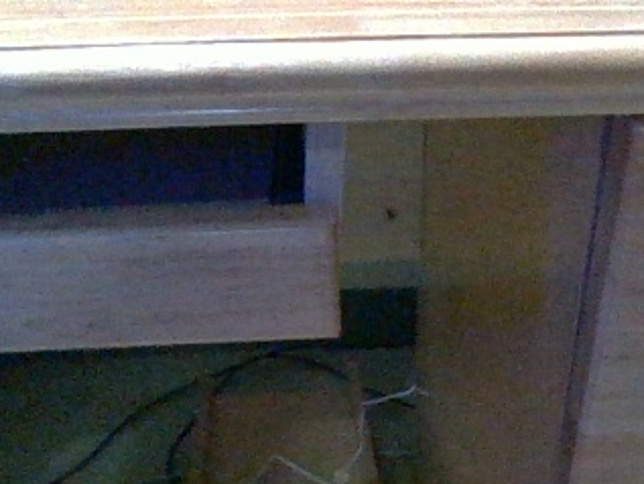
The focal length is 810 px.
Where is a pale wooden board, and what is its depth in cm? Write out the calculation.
Position in the image: (165, 275)
Opposite edges: (19, 218), (25, 350)
Apparent span = √((25 - 19)² + (350 - 218)²) = 132 px
Physical span ≈ 4.9 cm
Depth = focal length · physical span / apparent span = 810 · 4.9 / 132 = 30.1 cm
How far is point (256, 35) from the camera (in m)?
0.268
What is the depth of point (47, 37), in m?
0.271
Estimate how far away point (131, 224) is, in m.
0.281
